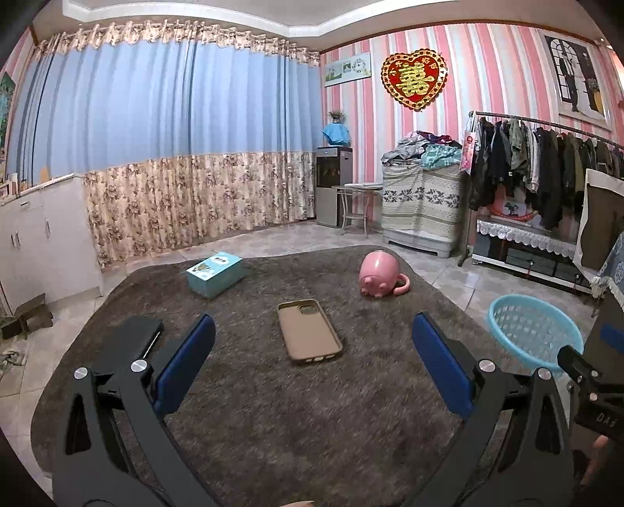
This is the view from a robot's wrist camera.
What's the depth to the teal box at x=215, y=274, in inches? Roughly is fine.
roughly 18 in
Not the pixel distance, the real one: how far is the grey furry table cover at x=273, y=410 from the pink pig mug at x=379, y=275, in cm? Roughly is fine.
roughly 30 cm
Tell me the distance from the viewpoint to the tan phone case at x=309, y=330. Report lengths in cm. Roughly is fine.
roughly 36 cm
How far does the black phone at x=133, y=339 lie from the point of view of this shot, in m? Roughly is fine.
roughly 0.29 m
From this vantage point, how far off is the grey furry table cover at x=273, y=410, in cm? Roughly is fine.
roughly 22 cm
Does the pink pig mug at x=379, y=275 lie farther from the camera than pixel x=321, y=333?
yes
